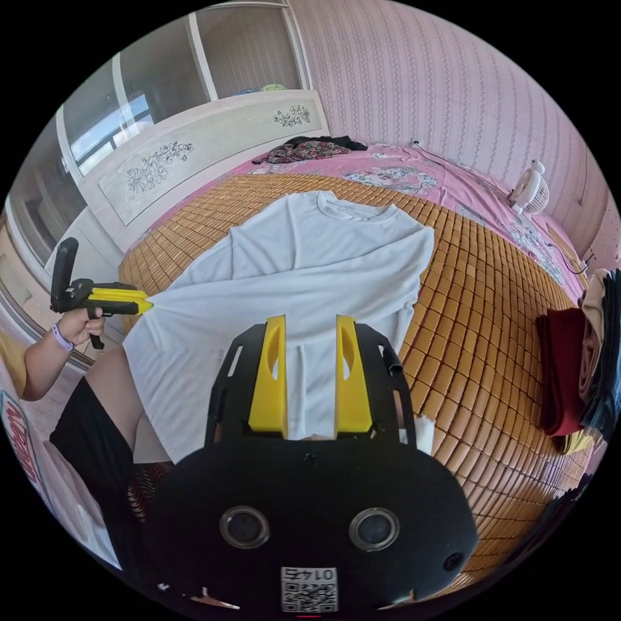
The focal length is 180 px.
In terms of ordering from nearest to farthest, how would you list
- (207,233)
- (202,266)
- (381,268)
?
1. (381,268)
2. (202,266)
3. (207,233)

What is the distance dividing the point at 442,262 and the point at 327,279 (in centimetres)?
26.7

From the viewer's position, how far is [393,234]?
39.2cm

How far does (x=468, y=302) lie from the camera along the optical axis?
10.91 inches

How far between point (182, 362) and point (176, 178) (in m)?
1.252

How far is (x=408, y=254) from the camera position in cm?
35.5

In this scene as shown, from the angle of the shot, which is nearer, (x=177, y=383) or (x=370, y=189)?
(x=177, y=383)

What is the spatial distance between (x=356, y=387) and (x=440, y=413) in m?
0.233

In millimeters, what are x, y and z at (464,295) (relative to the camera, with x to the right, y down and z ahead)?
(308, -45, 286)

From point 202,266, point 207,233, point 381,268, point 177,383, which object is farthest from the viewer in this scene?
point 207,233

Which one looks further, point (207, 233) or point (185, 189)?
point (185, 189)

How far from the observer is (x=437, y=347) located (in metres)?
0.250

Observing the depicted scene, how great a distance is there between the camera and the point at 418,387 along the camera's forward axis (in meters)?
0.224

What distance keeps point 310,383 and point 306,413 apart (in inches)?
1.73

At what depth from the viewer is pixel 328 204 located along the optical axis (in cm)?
48.7

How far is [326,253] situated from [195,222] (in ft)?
2.068

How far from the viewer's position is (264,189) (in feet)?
2.186

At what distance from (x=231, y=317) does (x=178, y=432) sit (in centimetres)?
23.3

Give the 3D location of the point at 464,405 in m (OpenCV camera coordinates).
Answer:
(0.229, 0.131, 0.193)

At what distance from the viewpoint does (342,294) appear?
32.6 centimetres

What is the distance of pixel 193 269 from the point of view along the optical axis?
0.419 metres

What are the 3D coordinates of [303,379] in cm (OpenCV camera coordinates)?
(-1.2, 9.0, 25.6)

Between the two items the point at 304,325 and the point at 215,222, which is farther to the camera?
the point at 215,222
